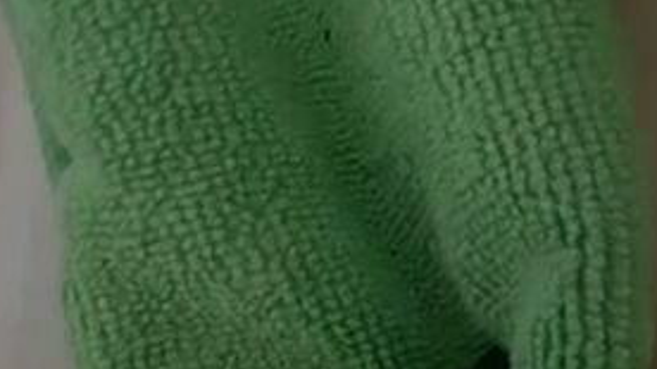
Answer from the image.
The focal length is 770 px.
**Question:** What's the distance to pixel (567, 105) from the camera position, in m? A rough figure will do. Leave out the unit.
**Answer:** 0.09

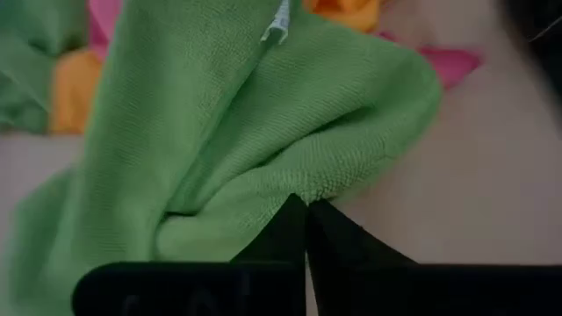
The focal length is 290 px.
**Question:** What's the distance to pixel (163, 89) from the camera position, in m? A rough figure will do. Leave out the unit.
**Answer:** 0.16

